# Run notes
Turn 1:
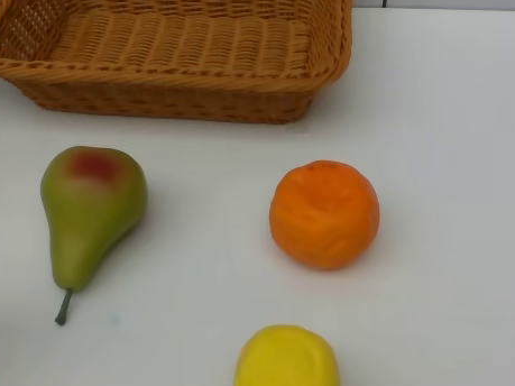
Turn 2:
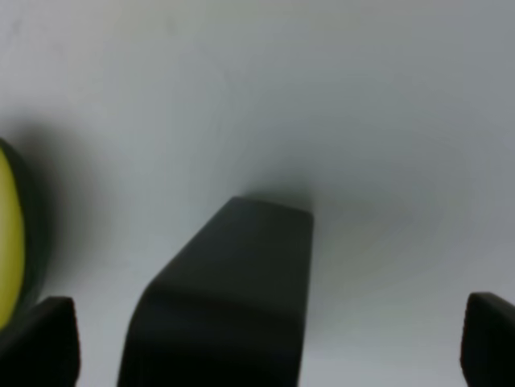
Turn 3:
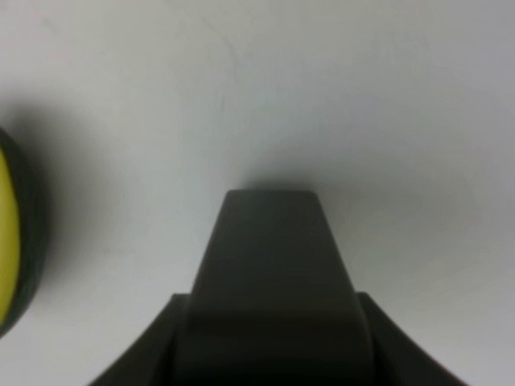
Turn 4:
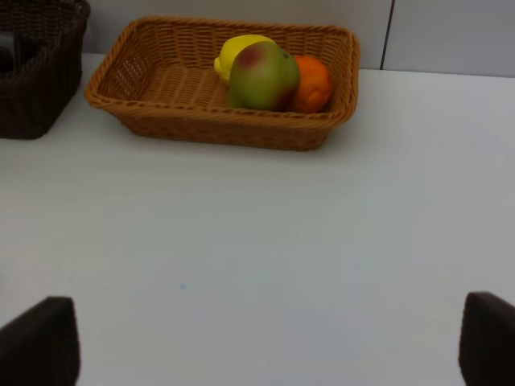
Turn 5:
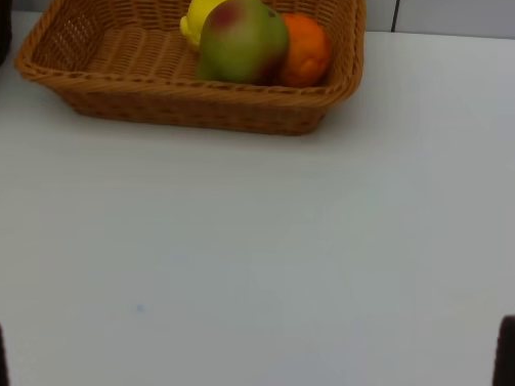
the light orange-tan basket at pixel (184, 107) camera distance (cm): 55
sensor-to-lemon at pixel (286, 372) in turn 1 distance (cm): 36
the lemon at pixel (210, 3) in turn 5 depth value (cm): 60
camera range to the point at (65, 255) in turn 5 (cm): 48
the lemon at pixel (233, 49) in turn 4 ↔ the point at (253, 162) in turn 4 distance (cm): 15
